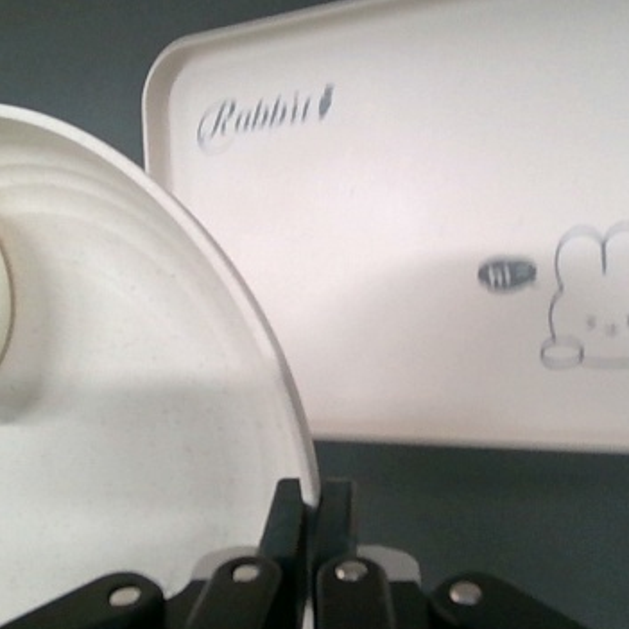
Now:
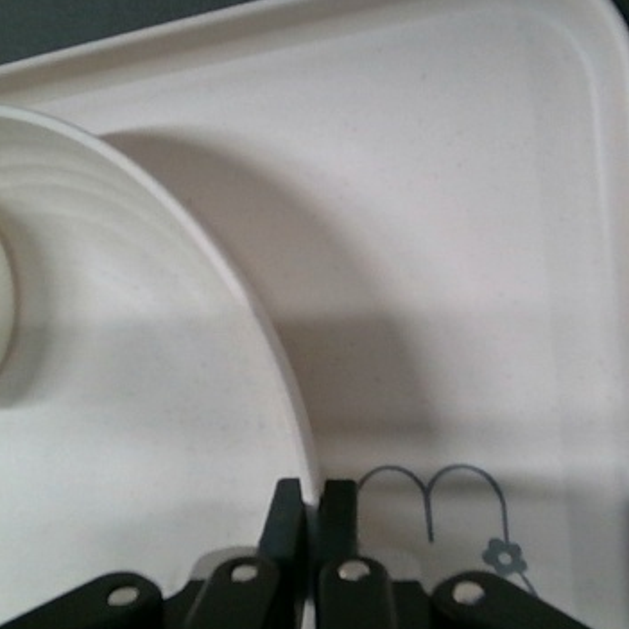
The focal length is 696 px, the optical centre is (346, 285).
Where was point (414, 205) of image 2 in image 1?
[597, 71]
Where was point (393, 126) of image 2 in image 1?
[586, 28]
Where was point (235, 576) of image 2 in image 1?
on the gripper
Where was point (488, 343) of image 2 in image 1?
out of view
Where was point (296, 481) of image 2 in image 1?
on the gripper
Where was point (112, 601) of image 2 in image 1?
on the gripper
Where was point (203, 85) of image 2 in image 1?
[470, 8]
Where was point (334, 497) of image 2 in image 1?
on the gripper
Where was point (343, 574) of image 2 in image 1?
on the gripper
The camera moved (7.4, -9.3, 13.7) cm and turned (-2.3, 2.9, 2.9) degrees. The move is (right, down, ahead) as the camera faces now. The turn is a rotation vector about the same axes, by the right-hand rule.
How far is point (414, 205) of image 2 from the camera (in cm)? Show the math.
In image 1: (597, 71)
Lens distortion: small
Corrected for the turn = (597, 71) rotated by (2.3, -2.9, -2.9) degrees = (549, 32)
Shift in y = 32 - 205 = -173 px
Pixels from centre = 32 - 285 = -253 px
Depth = (focal length * move down - pixels from centre * move ahead) / shift = (696 * (-9.3) - (-253) * 13.7) / (-173) = (-6472.8 - (-3466.1)) / (-173) = -3006.7 / (-173) = 17.4 cm
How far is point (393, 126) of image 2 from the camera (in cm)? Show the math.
In image 1: (586, 28)
Lens distortion: small
Corrected for the turn = (586, 28) rotated by (2.3, -2.9, -2.9) degrees = (537, -11)
Shift in x = 537 - 393 = 144 px
Pixels from centre = 537 - 346 = 191 px
Depth = (focal length * move right - pixels from centre * move ahead) / shift = (696 * 7.4 - 191 * 13.7) / 144 = (5150.4 - 2616.7) / 144 = 2533.7 / 144 = 17.6 cm
